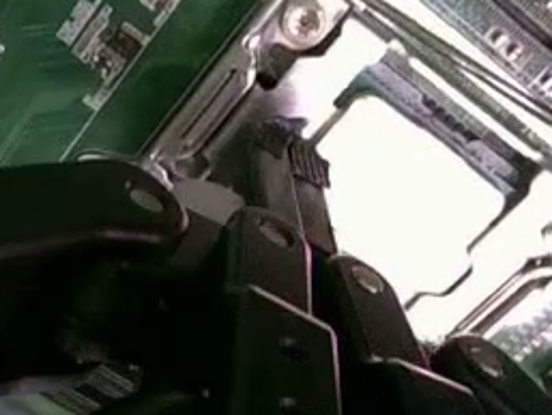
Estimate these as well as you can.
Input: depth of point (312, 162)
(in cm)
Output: 15 cm.
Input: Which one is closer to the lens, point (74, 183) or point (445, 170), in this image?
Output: Point (74, 183).
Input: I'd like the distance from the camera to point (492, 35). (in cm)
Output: 16 cm.
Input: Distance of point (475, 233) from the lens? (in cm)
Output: 17 cm.
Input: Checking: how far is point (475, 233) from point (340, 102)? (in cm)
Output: 4 cm.
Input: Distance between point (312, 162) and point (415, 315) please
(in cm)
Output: 5 cm.
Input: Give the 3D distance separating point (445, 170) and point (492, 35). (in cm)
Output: 3 cm.
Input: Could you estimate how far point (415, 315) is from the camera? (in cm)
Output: 18 cm.
